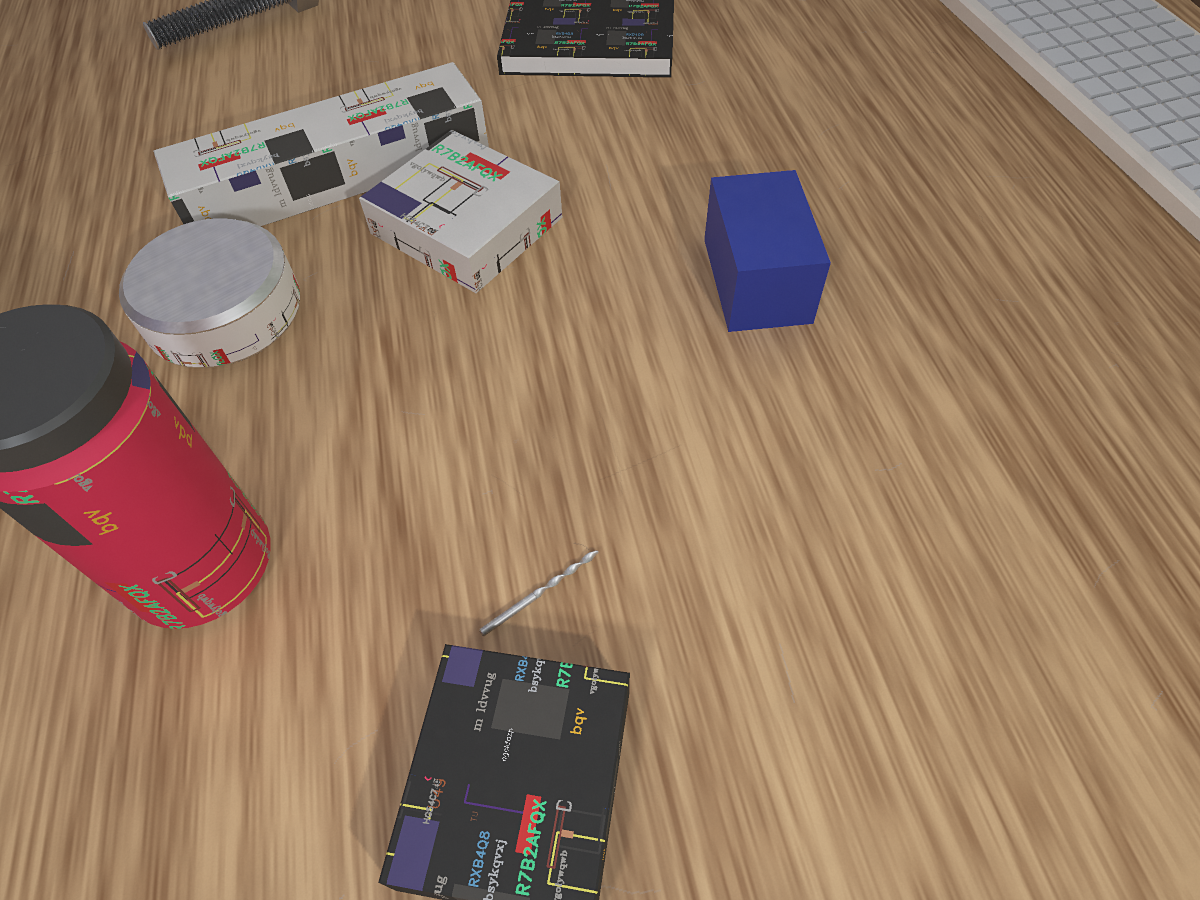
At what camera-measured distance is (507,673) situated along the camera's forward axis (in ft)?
1.021

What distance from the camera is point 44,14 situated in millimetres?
642

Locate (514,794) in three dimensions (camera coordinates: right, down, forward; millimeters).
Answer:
(-30, 121, 287)

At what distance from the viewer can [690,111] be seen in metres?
0.552

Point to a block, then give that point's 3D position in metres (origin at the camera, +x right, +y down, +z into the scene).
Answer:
(764, 251), at (0.083, -0.100, 0.412)

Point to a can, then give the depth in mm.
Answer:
(210,292), 418 mm

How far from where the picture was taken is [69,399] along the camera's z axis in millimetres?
247

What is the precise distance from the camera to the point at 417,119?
19.35 inches

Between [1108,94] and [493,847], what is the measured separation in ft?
1.883

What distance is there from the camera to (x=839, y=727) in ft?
1.063

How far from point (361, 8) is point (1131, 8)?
0.567m

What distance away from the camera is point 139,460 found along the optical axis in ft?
0.892

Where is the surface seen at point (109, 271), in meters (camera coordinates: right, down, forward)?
(-0.288, -0.105, 0.478)

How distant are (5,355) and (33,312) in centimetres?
1.8

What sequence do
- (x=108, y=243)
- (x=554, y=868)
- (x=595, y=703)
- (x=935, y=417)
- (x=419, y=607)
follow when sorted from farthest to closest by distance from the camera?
1. (x=108, y=243)
2. (x=935, y=417)
3. (x=419, y=607)
4. (x=595, y=703)
5. (x=554, y=868)

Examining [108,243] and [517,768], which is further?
[108,243]

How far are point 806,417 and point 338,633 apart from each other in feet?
0.797

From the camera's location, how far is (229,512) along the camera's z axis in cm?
32.8

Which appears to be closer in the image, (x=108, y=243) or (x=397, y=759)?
(x=397, y=759)
